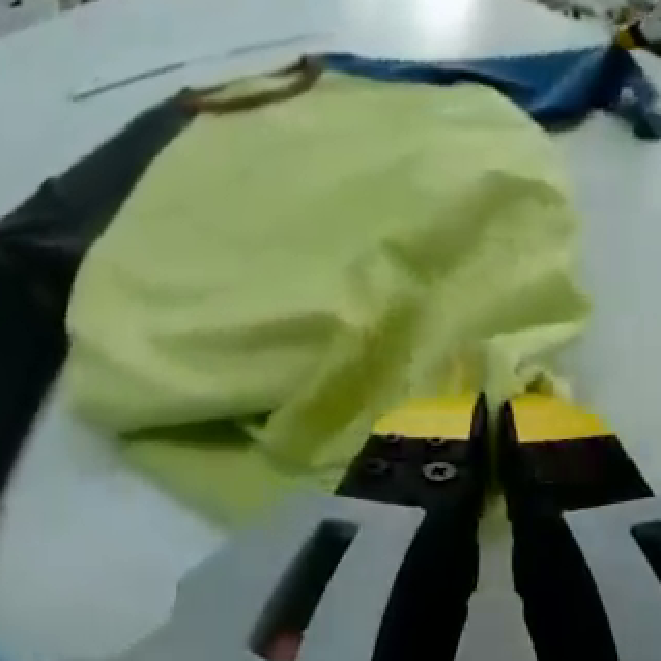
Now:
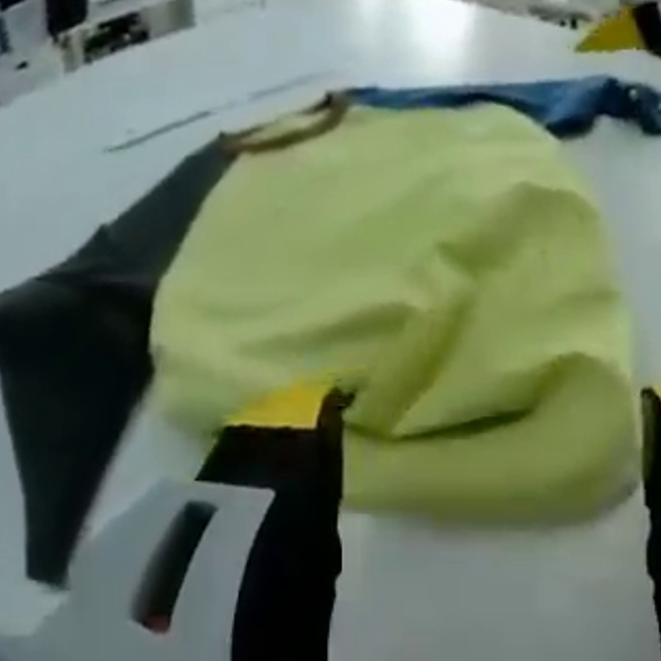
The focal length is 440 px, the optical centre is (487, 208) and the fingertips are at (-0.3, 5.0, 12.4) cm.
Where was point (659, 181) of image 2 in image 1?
[647, 186]
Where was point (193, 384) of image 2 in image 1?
[101, 376]
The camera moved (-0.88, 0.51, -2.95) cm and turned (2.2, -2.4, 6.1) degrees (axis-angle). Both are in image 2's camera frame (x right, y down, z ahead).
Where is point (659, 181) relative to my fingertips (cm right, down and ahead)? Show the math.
Match in image 1: (647, 186)
Lens distortion: small
With the camera's turn undone = (647, 186) rotated by (-2.2, 2.4, -6.1) degrees = (665, 185)
Shift in x = 665 - 659 = 6 px, too small to triangulate
Depth by eye ~ 32.8 cm
Right of the camera ~ 13.6 cm
Down from the camera ~ -2.1 cm
Offset = (right, down, depth) - fingertips = (13.6, -2.1, 32.8) - (-0.3, 5.0, 12.4) = (13.9, -7.1, 20.4) cm
Between the fingers? no
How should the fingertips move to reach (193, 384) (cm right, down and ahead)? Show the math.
Match in image 1: (101, 376)
Lens distortion: too large to triangulate
Depth by eye ~ 15.7 cm
Right of the camera ~ -13.5 cm
Down from the camera ~ 8.1 cm
Offset = (right, down, depth) - fingertips = (-13.5, 8.1, 15.7) - (-0.3, 5.0, 12.4) = (-13.2, 3.1, 3.3) cm
Between the fingers? no
